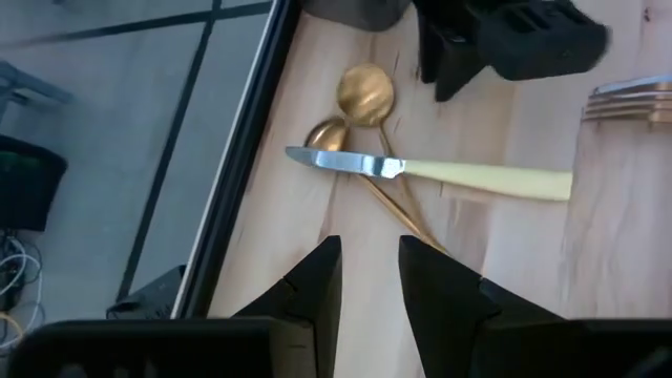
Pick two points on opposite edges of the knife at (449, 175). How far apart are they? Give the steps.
Physical span ≈ 20.6 cm
Opposite edges: (299, 162), (570, 187)
Span in the image = √((570 - 299)² + (187 - 162)²) = 272 px
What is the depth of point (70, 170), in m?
2.066
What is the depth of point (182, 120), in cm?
172.2
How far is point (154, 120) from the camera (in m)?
1.822
